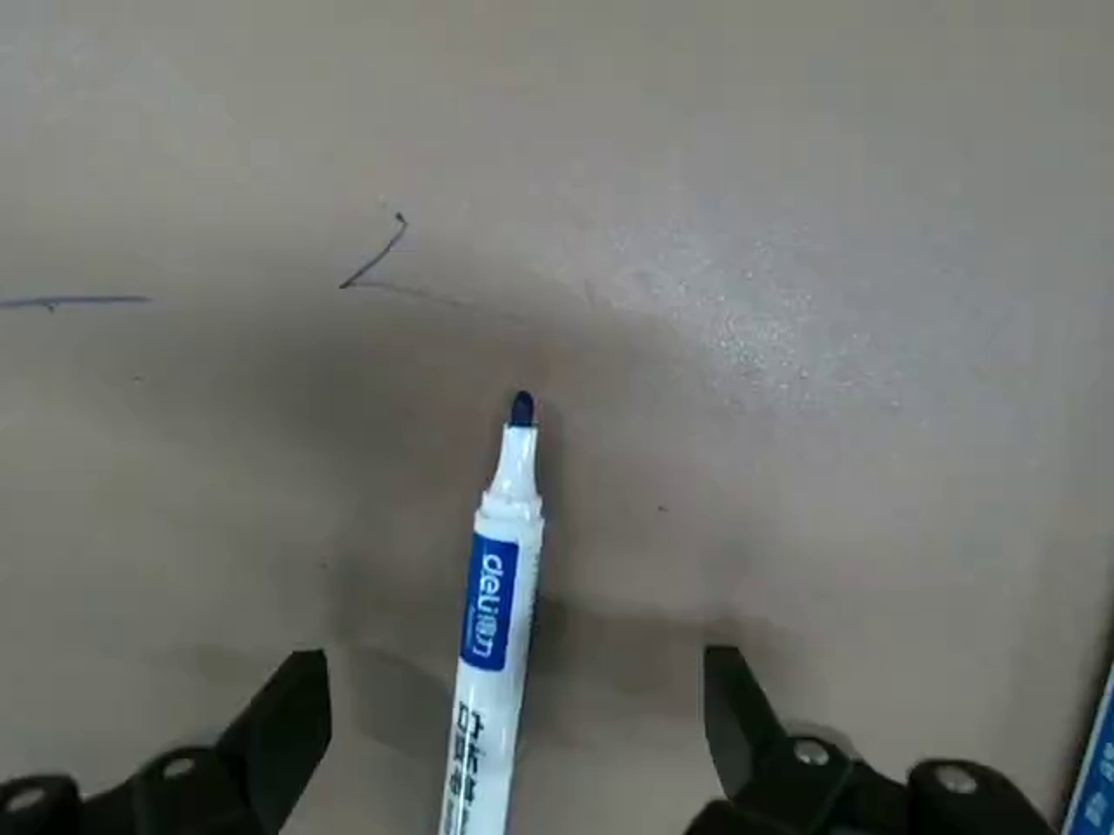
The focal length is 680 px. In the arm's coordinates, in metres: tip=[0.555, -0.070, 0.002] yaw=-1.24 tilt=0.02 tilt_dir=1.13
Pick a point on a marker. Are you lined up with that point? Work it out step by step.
Marker: at (491, 594)
Going straight down, the gripper lands at: (522, 656)
Offset right in the picture: about -0.005 m
Offset up in the picture: about 0.021 m
Picture right, in the arm's axes = (cos(yaw), sin(yaw)) = (cos(-1.24), sin(-1.24)) = (0.325, -0.946)
Picture up, in the arm's axes = (-sin(yaw), cos(yaw)) = (0.946, 0.325)
Move = offset right * picture right + offset up * picture up = -0.005 * (0.325, -0.946) + 0.021 * (0.946, 0.325) = (0.018, 0.012) m
New position = tip + move = (0.555, -0.070) + (0.018, 0.012) = (0.573, -0.058) m
Distance to move = sqrt(0.018^2 + 0.012^2) = 0.022 m
Lined up (within 0.02 m)? 0.022 >= 0.02, so no
